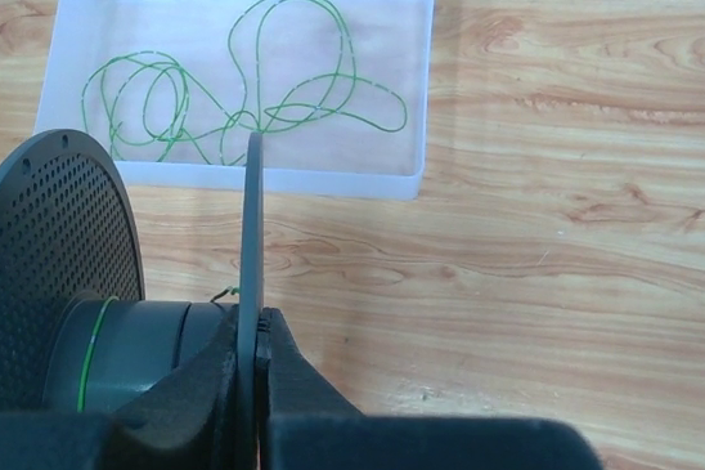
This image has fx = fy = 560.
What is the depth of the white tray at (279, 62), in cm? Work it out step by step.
Real size ≈ 29.8 cm
Edge pixels: (50, 49), (429, 72)
Size in pixels = √((429 − 50)² + (72 − 49)²) = 380 px
Distance from the camera = focal length × real size / size in pixels = 560 × 29.8 / 380 = 43.9 cm
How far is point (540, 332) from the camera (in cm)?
38.0
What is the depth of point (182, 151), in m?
0.45
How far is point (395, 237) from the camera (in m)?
0.41
